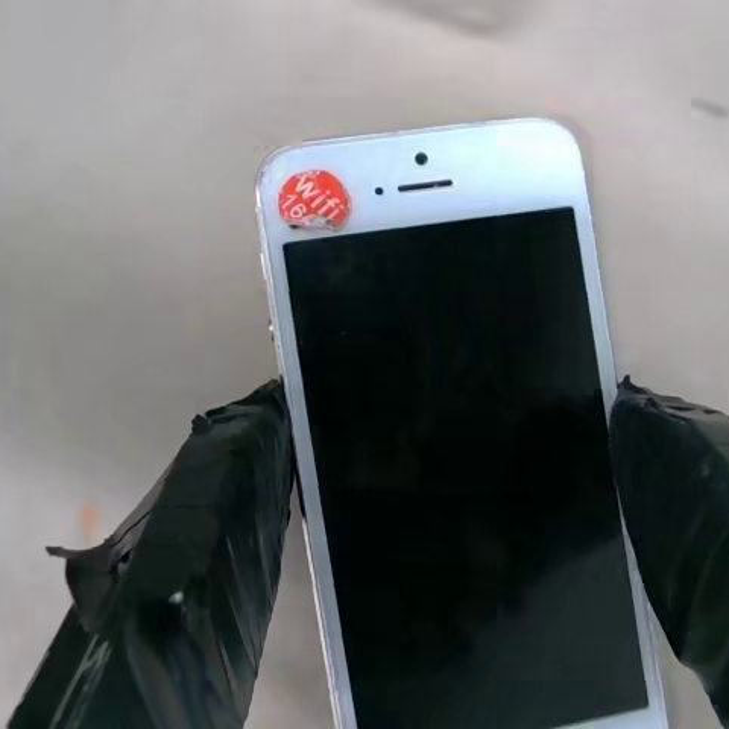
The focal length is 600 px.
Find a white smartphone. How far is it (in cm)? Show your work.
Pixel: (427, 257)
Opposite edges: (298, 464), (607, 416)
Span in pixels = sqrt((607 - 298)**2 + (464 - 416)**2) = 313 px
Physical span ~ 5.1 cm
Depth = focal length * physical span / span in pixels = 600 * 5.1 / 313 = 9.8 cm
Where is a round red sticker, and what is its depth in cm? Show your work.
Pixel: (313, 198)
Opposite edges: (278, 199), (350, 199)
Span in pixels = 350 - 278 = 72 px
Physical span ~ 1.2 cm
Depth = focal length * physical span / span in pixels = 600 * 1.2 / 72 = 10.0 cm
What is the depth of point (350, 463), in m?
0.10
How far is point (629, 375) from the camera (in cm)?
10.5
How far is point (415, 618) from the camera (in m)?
0.09
